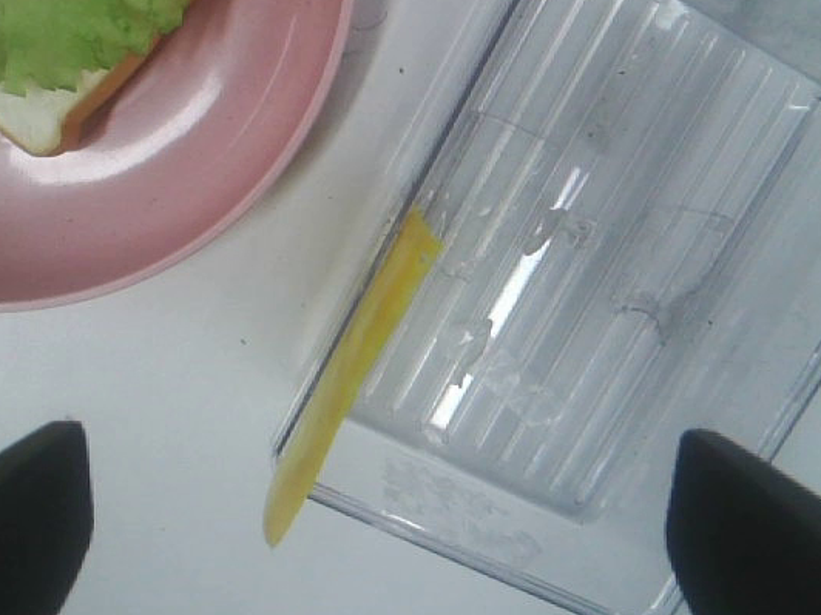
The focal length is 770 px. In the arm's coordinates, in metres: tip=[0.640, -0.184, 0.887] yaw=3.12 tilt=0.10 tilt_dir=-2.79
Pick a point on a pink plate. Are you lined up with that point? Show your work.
Pink plate: pixel (2, 228)
Going straight down, the gripper lands at: (358, 341)
Error right in the picture ≈ -0.101 m
Error up in the picture ≈ 0.006 m
Picture right, in the arm's axes = (cos(yaw), sin(yaw)) = (cos(3.12), sin(3.12)) = (-1.000, 0.022)
Picture up, in the arm's axes = (-sin(yaw), cos(yaw)) = (-0.022, -1.000)
Move = error right · picture right + error up · picture up = -0.101 · (-1.000, 0.022) + 0.006 · (-0.022, -1.000) = (0.101, -0.008) m
Target = tip + move = (0.640, -0.184) + (0.101, -0.008) = (0.741, -0.192) m
Length of the move = √(0.101² + (-0.008)²) = 0.101 m
Lined up (within 0.02 m)? 0.101 ≥ 0.02, so no
